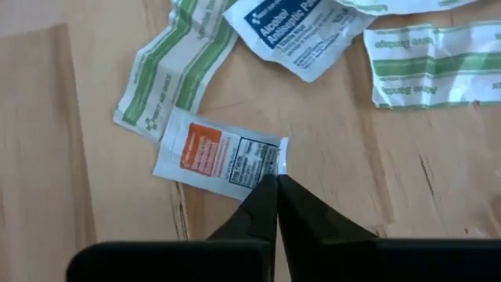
Q1. To push the green-striped strip at 472,62 off the farther of the photo's left and right edges, which side of it do I poke, left or right?
A1. right

Q2. Suppose a robot drags the green-and-white strip at 435,65 a little to the left. Relative to the image, is that toward the centre or away from the centre?
A2. toward the centre

Q3. If the gripper slid straight sideways into the green-striped strip at 472,62, which side of the green-striped strip at 472,62, as the camera sees it, would take the hit, left or right?
A3. left

Q4. If this photo were printed as a transparency, would the green-and-white strip at 435,65 appear on the right or left when viewed face-down?
A4. left

